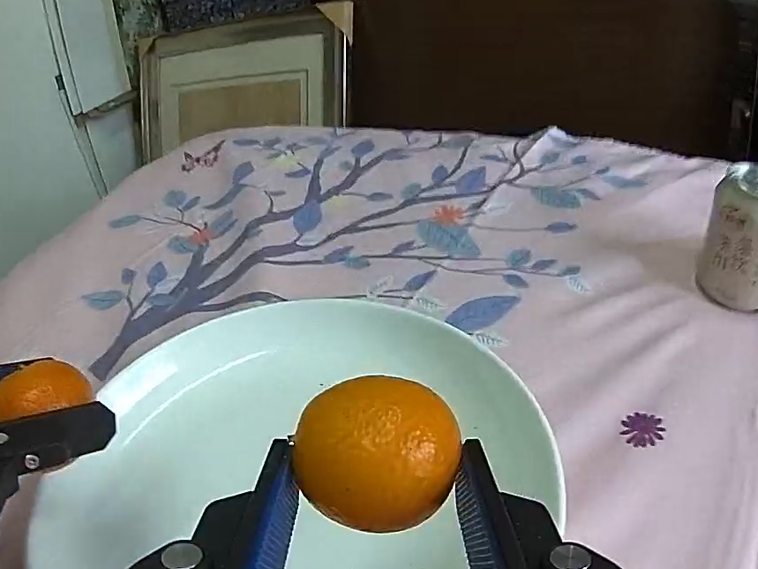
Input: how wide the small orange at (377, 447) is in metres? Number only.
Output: 0.035
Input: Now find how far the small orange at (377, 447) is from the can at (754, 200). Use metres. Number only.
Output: 0.314
